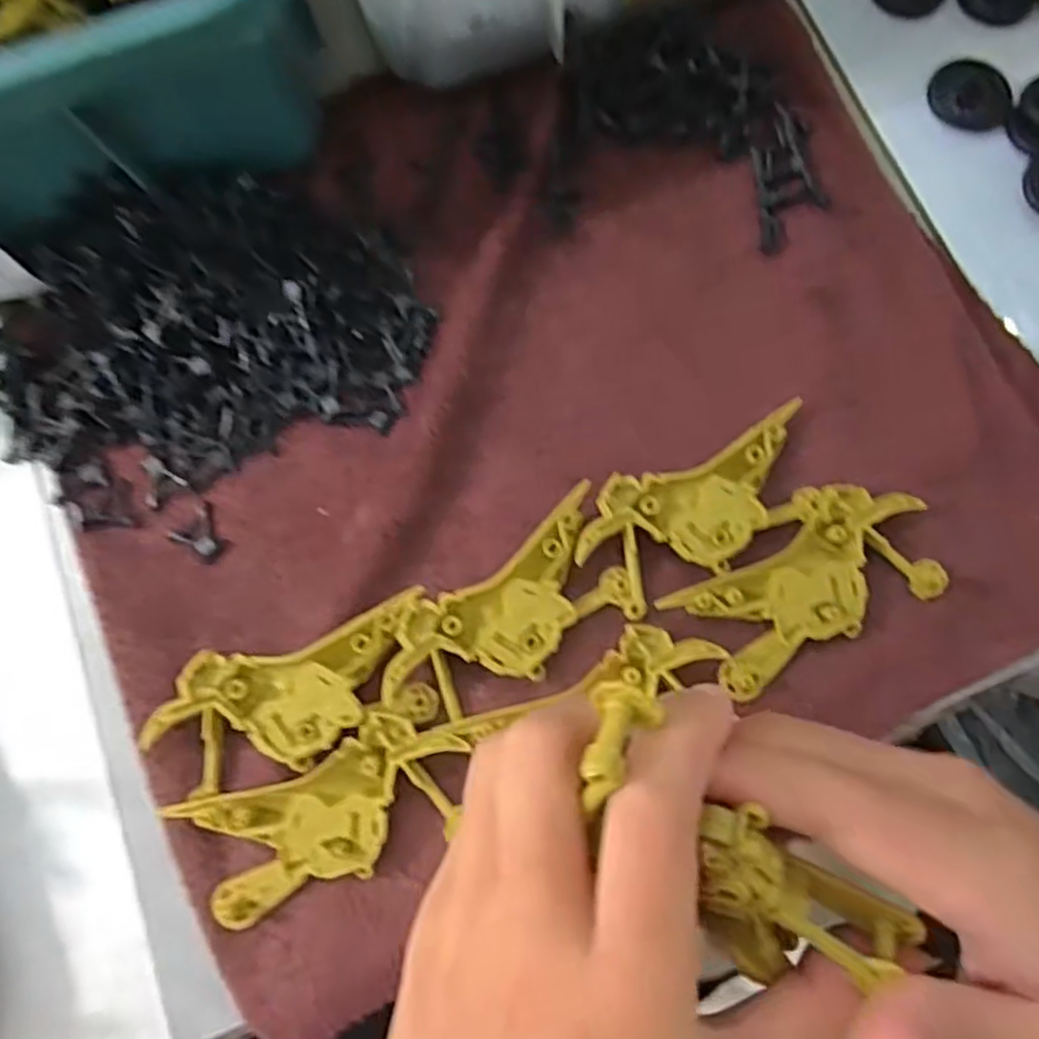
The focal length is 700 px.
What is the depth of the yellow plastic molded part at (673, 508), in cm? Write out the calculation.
Edges: (578, 537), (800, 408)
True span ≈ 10.2 cm
Span in pixels = sqrt((800 - 578)^2 + (537 - 408)^2) = 257 px
Distance = focal length * true span / span in pixels = 700 * 10.2 / 257 = 27.8 cm
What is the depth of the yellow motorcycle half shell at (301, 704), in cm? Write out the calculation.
Edges: (140, 749), (426, 593)
True span ≈ 12.1 cm
Span in pixels = sqrt((426 - 140)^2 + (749 - 593)^2) = 326 px
Distance = focal length * true span / span in pixels = 700 * 12.1 / 326 = 26.0 cm
